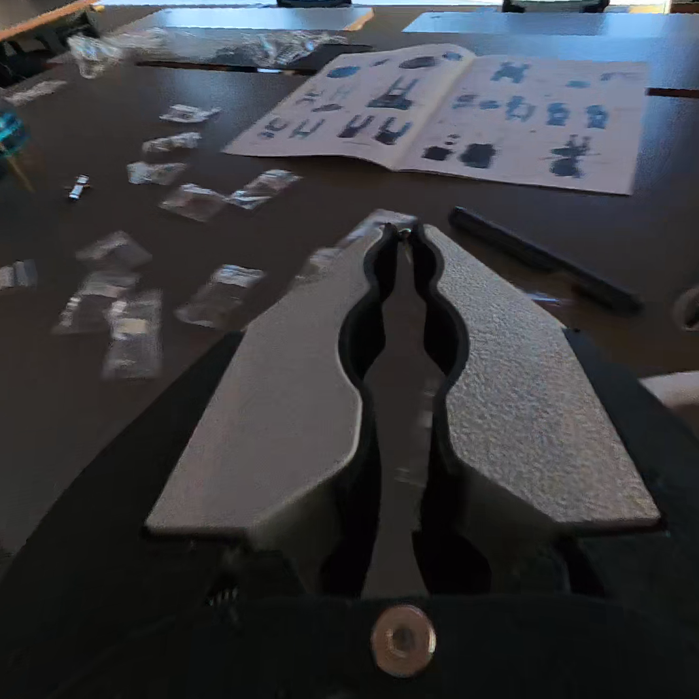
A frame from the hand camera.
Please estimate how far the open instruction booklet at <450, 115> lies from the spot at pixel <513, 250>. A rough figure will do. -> 0.24 meters.
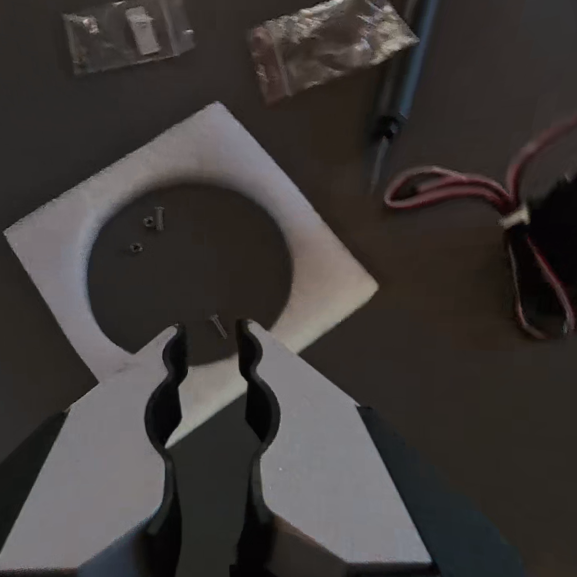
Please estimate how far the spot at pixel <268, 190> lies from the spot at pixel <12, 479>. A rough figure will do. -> 0.16 meters.
